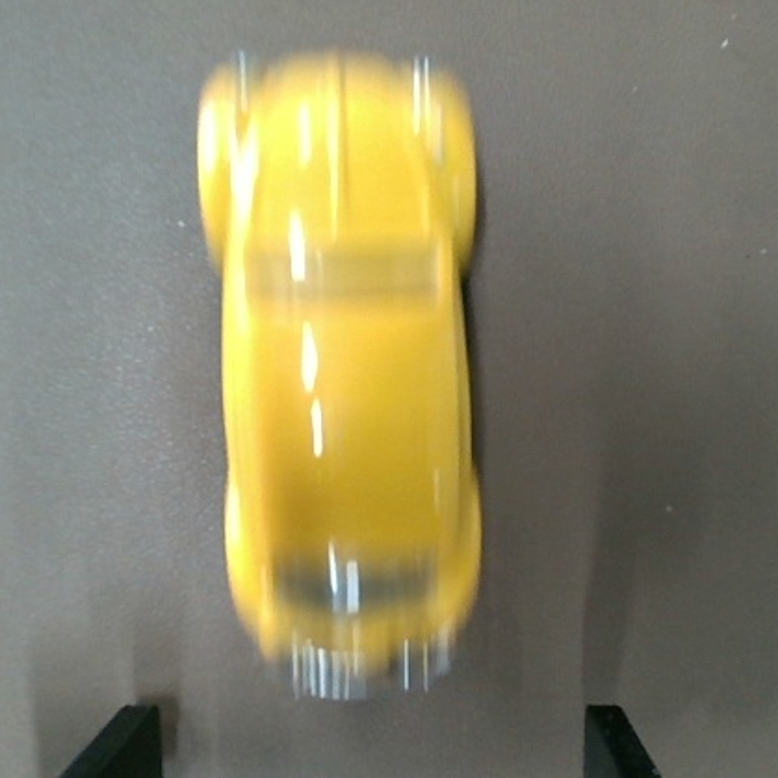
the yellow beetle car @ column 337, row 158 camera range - 4.3 inches
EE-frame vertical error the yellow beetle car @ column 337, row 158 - 4.3 inches up
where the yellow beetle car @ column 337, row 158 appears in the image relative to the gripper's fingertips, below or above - above
